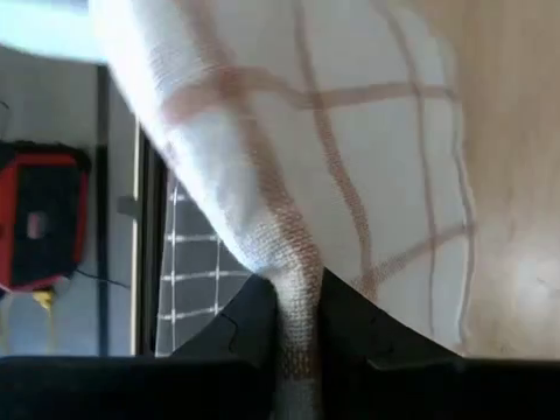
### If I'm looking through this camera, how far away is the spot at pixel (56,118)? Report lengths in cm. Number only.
149.7

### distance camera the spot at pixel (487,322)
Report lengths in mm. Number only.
273

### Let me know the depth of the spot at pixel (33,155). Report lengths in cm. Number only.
119.7

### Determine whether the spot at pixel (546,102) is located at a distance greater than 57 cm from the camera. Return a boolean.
false

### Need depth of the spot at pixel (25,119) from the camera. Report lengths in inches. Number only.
61.8

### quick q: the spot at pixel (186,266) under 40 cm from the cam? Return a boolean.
true

